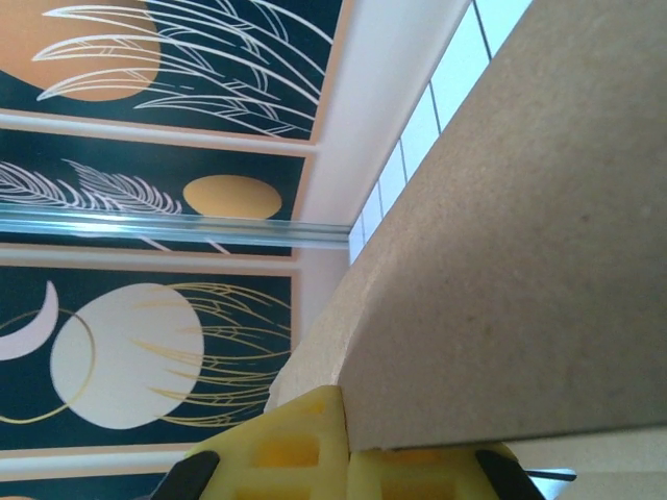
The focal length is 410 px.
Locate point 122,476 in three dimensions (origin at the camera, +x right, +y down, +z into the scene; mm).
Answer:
(-338, 356, 653)

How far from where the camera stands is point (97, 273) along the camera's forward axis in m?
0.772

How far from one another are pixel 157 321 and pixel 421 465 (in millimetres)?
785

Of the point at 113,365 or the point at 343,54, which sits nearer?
the point at 343,54

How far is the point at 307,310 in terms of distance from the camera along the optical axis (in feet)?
2.700

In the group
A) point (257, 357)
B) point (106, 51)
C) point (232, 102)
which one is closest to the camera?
point (106, 51)

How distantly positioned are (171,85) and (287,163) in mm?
214

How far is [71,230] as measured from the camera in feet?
2.568

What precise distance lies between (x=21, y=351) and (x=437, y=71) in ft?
2.574

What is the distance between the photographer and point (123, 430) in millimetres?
679

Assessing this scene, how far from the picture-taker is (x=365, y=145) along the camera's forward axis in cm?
63.9

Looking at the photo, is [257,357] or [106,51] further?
[257,357]

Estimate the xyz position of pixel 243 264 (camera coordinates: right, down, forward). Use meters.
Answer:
(-0.182, 0.020, 0.836)

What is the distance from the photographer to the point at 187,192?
74.3cm

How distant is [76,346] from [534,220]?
2.743 feet

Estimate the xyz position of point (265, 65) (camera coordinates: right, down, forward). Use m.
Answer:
(-0.082, -0.229, 0.496)

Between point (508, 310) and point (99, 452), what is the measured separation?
2.609ft

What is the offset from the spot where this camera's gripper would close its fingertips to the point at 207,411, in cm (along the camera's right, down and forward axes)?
(-22.1, 24.1, 62.2)

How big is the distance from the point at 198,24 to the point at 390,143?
0.975ft

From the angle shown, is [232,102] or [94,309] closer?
[232,102]

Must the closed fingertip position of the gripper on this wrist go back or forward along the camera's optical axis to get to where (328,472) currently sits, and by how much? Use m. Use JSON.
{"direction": "back", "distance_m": 0.035}

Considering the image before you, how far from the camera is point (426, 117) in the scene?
47.7 cm

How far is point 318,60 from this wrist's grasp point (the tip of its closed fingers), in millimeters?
482

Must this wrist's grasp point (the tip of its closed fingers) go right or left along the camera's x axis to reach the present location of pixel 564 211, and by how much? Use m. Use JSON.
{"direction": "right", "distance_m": 0.023}

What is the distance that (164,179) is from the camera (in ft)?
2.308

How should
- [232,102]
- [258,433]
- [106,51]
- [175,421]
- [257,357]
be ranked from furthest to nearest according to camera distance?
[257,357] > [175,421] > [232,102] > [106,51] > [258,433]

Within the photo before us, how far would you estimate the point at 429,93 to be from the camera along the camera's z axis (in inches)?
18.47
